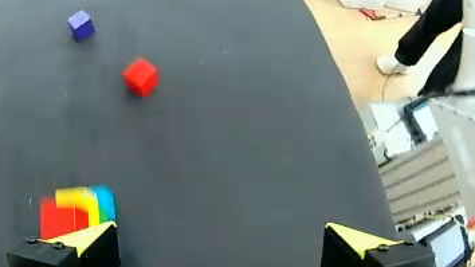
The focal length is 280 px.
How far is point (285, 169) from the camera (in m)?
0.327
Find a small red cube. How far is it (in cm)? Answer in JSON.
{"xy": [142, 77], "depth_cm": 33.2}
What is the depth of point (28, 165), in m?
0.300
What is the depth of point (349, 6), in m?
1.605
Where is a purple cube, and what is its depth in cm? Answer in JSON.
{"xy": [79, 23], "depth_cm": 36.5}
